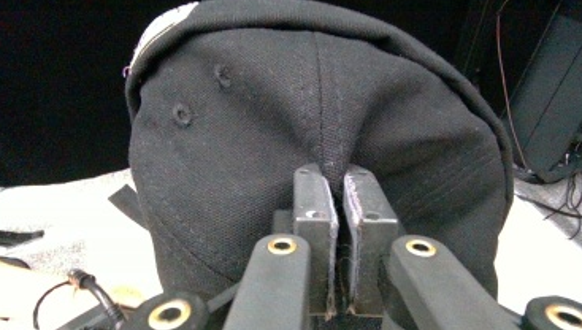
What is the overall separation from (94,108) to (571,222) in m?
1.696

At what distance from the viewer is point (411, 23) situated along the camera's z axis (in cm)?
127.5

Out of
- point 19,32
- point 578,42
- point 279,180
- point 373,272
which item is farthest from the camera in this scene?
point 578,42

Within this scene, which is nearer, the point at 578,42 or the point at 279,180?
the point at 279,180

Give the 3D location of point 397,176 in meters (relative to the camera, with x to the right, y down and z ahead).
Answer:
(0.037, 0.004, 0.119)

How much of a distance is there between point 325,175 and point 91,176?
4.595ft

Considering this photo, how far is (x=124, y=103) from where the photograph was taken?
1.127 meters

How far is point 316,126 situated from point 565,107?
4.645 ft

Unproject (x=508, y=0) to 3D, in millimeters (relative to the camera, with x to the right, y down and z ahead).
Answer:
(773, -584, 1203)

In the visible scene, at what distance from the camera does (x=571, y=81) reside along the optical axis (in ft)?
3.660

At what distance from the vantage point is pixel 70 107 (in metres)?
1.075

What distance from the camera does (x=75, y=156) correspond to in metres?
1.198

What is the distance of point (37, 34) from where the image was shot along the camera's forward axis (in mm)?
919

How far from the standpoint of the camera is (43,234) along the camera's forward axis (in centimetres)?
125.0

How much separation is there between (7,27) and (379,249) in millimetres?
1169

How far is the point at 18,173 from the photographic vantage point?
1186 millimetres

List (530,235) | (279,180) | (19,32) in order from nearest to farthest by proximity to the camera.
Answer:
(279,180), (530,235), (19,32)

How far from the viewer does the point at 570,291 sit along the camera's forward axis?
15.48 inches

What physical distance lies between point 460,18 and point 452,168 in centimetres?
144.5

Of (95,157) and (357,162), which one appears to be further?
(95,157)

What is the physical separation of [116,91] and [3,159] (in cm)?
44.8

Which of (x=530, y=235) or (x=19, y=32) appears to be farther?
(x=19, y=32)

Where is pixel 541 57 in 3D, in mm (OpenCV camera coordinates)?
(877, -375, 1182)
